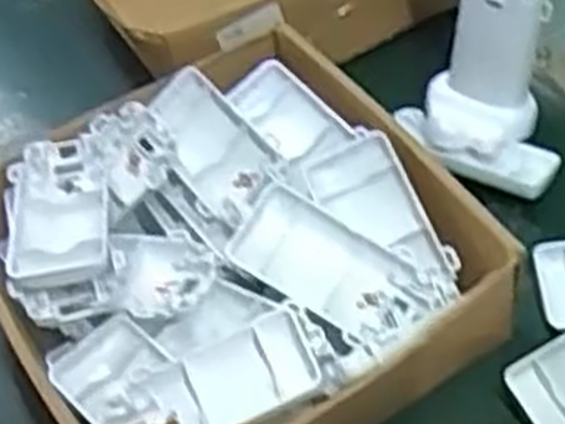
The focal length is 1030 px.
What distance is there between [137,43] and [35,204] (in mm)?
133

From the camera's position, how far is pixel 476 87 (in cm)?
58.1

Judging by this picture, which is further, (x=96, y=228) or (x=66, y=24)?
(x=66, y=24)

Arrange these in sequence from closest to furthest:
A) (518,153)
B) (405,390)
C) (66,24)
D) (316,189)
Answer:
(405,390) → (316,189) → (518,153) → (66,24)

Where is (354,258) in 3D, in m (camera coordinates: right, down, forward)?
(0.034, 0.022, 0.483)

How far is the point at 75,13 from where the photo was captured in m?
0.714

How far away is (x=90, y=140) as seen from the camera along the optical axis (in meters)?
0.537

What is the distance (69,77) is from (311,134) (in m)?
0.276

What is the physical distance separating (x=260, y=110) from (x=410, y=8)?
14.3cm

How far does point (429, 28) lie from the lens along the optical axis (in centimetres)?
64.6

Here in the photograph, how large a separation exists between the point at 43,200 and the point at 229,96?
112 mm

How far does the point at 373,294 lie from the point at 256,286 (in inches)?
2.18

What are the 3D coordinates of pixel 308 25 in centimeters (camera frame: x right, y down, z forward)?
(1.6, -11.2, 61.7)

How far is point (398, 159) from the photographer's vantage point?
0.500 m

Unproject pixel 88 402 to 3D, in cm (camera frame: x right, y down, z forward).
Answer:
(-8.6, 8.4, 45.8)

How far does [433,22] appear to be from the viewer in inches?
25.38

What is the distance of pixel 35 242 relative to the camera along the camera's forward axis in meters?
0.486

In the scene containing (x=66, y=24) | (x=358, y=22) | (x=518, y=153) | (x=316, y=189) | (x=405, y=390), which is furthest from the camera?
(x=66, y=24)

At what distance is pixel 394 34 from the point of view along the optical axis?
639 mm

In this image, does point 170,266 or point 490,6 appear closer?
point 170,266

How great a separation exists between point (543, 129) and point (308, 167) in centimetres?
15.1

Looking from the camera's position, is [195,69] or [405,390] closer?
[405,390]

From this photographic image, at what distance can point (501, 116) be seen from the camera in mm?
573
